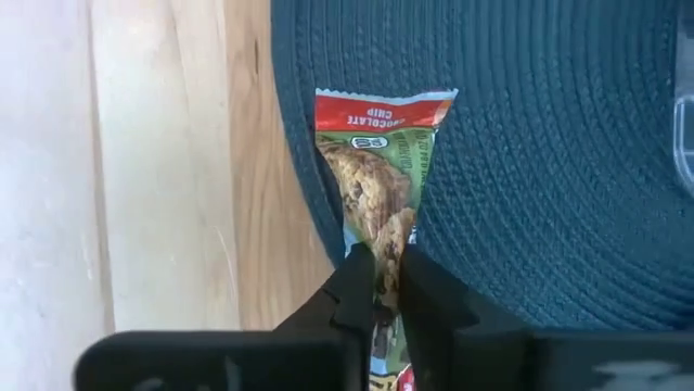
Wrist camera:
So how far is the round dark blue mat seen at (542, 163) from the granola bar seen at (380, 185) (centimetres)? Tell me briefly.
Somewhere around 6.8 cm.
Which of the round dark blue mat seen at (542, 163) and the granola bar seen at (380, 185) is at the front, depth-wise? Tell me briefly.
The granola bar is nearer the lens.
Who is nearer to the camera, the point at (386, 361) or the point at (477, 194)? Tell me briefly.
The point at (386, 361) is closer to the camera.
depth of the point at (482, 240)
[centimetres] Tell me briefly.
It's 13.1 cm away.
